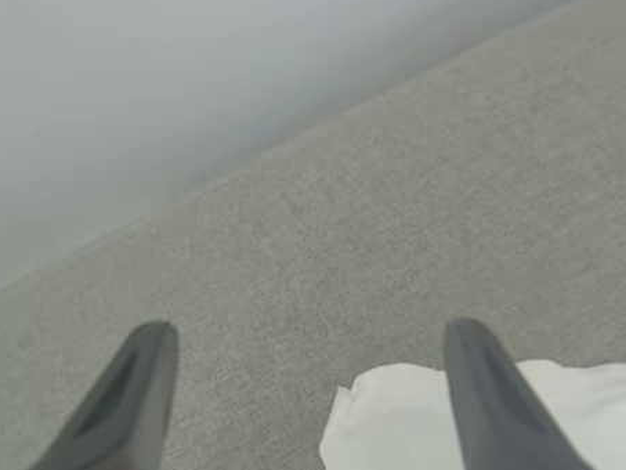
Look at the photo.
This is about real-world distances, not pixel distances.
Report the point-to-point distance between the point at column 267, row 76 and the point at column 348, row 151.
I get 13.8cm.
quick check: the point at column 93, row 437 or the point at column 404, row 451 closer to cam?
It looks like the point at column 93, row 437 is nearer.
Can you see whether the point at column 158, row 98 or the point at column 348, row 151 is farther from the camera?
I'd go with the point at column 158, row 98.
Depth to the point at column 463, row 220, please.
Roughly 29.7cm from the viewpoint.
